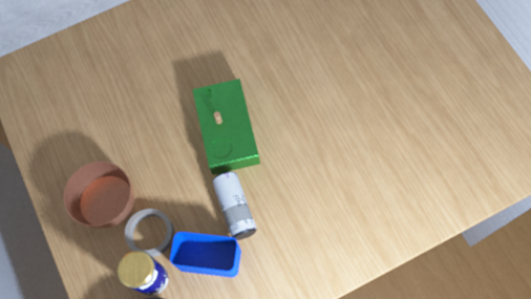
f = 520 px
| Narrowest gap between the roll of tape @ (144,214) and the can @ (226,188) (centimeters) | 10.6 centimetres |
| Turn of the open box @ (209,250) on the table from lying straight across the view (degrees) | 7 deg |
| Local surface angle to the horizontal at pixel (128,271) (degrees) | 0 deg |
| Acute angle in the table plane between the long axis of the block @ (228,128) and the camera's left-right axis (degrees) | 77 deg |
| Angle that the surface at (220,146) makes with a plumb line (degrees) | 89 deg |
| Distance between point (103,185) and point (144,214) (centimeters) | 12.4 centimetres |
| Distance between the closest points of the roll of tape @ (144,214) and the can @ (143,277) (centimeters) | 1.1 centimetres |
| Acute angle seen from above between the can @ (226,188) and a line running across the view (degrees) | 70 deg |
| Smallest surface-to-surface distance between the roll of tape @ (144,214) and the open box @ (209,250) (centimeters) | 1.9 centimetres |
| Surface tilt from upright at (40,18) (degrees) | 0 deg |
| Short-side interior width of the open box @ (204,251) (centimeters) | 6.2 centimetres |
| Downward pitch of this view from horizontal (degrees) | 67 deg |
